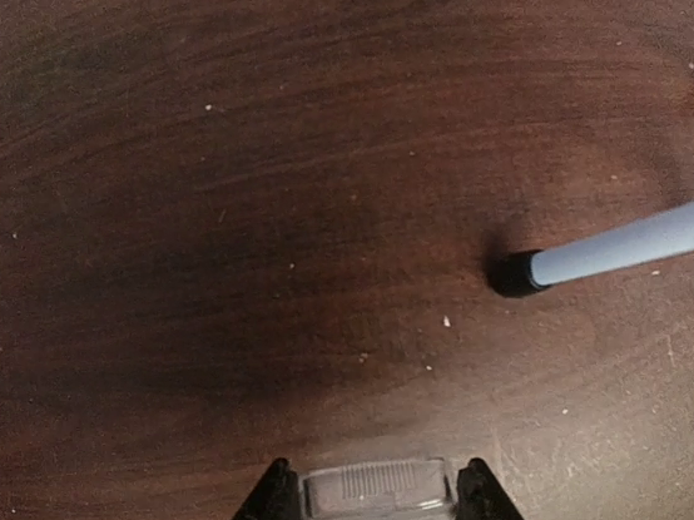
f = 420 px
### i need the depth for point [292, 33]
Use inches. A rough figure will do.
8

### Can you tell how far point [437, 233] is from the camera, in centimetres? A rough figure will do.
18

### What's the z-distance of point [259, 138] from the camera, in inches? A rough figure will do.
8

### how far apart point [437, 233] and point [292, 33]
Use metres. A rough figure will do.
0.13

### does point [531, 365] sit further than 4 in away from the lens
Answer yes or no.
Yes.

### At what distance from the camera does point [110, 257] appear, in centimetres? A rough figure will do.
18

